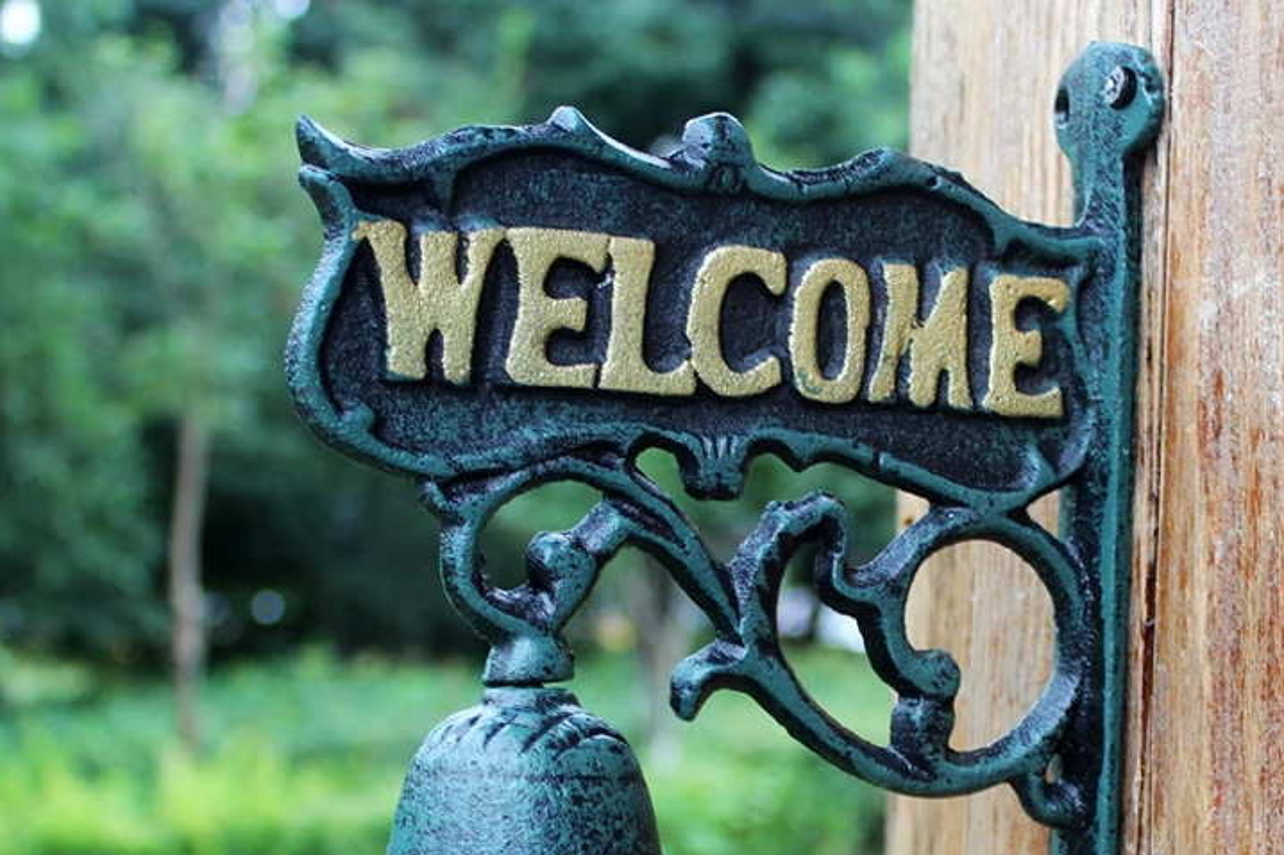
Depth reading at the circular scroll opening at <986, 635>?
[A] 57.3cm [B] 27.8cm [C] 118.1cm [D] 13.5cm
=> [A] 57.3cm
how wide would u say the circular scroll opening at <986, 635> is
[A] 1.8cm [B] 2.9cm
=> [B] 2.9cm
Depth to the cast iron wall bell at <700, 367>, please.
[A] 47.5cm [B] 26.0cm
=> [A] 47.5cm
Give me the direct distance from the circular scroll opening at <986, 635> to the cast iron wall bell at <700, 367>.
[A] 12.2cm [B] 20.7cm [C] 35.2cm [D] 59.7cm
=> [A] 12.2cm
